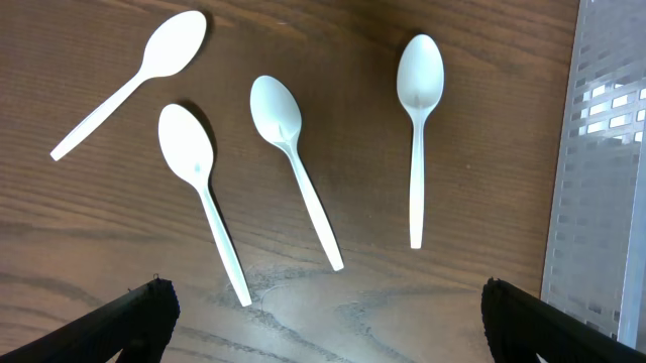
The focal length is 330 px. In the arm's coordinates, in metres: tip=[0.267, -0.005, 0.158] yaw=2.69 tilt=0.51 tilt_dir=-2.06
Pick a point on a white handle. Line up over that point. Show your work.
White handle: pixel (223, 241)
Where the gripper would land: (319, 235)
Error right in the image ≈ -0.077 m
Error up in the image ≈ -0.005 m
Image right, in the arm's axes = (cos(yaw), sin(yaw)) = (cos(2.69), sin(2.69)) = (-0.900, 0.436)
Image up, in the arm's axes = (-sin(yaw), cos(yaw)) = (-0.436, -0.900)
Move = error right × image right + error up × image up = -0.077 × (-0.900, 0.436) + (-0.005) × (-0.436, -0.900) = (0.071, -0.029) m
New position = tip + move = (0.267, -0.005) + (0.071, -0.029) = (0.338, -0.034) m
Length of the move = √(0.071² + (-0.029)²) = 0.077 m
Already lined up (within 0.02 m)? 0.077 ≥ 0.02, so no
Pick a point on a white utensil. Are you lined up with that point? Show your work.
White utensil: pixel (275, 107)
Where the gripper would land: (319, 235)
Error right in the image ≈ -0.036 m
Error up in the image ≈ 0.102 m
Image right, in the arm's axes = (cos(yaw), sin(yaw)) = (cos(2.69), sin(2.69)) = (-0.900, 0.436)
Image up, in the arm's axes = (-sin(yaw), cos(yaw)) = (-0.436, -0.900)
Move = error right × image right + error up × image up = -0.036 × (-0.900, 0.436) + 0.102 × (-0.436, -0.900) = (-0.012, -0.107) m
New position = tip + move = (0.267, -0.005) + (-0.012, -0.107) = (0.255, -0.112) m
Length of the move = √((-0.012)² + (-0.107)²) = 0.108 m
Lined up (within 0.02 m)? 0.108 ≥ 0.02, so no
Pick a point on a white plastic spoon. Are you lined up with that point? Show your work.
White plastic spoon: pixel (420, 72)
Where the gripper would land: (319, 235)
Error right in the image ≈ 0.079 m
Error up in the image ≈ 0.131 m
Image right, in the arm's axes = (cos(yaw), sin(yaw)) = (cos(2.69), sin(2.69)) = (-0.900, 0.436)
Image up, in the arm's axes = (-sin(yaw), cos(yaw)) = (-0.436, -0.900)
Move = error right × image right + error up × image up = 0.079 × (-0.900, 0.436) + 0.131 × (-0.436, -0.900) = (-0.128, -0.083) m
New position = tip + move = (0.267, -0.005) + (-0.128, -0.083) = (0.139, -0.088) m
Length of the move = √((-0.128)² + (-0.083)²) = 0.153 m
Lined up (within 0.02 m)? 0.153 ≥ 0.02, so no
